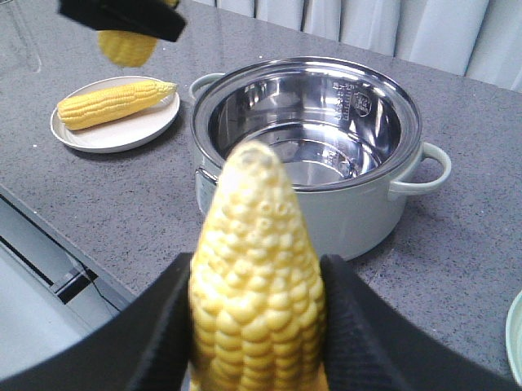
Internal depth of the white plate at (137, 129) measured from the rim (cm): 2.1
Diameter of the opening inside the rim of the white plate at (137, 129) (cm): 18.0
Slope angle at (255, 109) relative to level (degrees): 83
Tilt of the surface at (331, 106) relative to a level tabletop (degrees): 78
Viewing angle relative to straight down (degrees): 44
